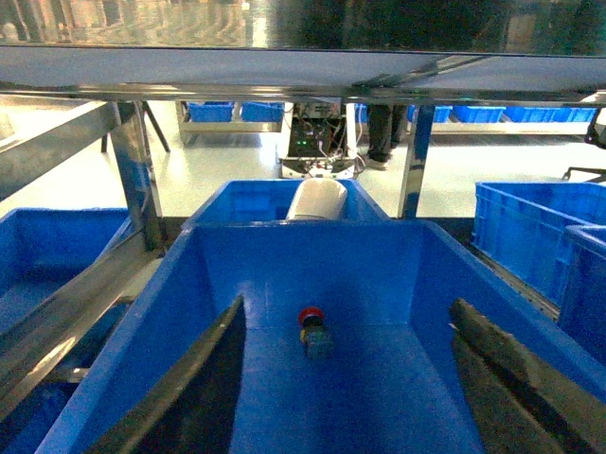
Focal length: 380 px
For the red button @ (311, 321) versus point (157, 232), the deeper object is point (157, 232).
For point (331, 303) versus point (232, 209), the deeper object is point (232, 209).
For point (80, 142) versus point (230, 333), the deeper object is point (80, 142).
